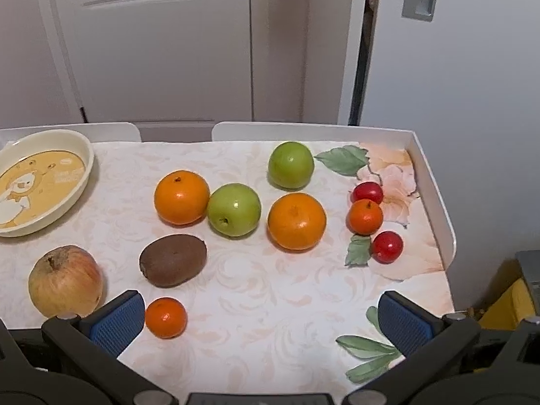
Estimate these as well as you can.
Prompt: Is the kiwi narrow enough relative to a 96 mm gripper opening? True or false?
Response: True.

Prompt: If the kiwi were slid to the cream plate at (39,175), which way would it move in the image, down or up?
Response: Up.

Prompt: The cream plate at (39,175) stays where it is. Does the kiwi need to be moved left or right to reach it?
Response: Left.

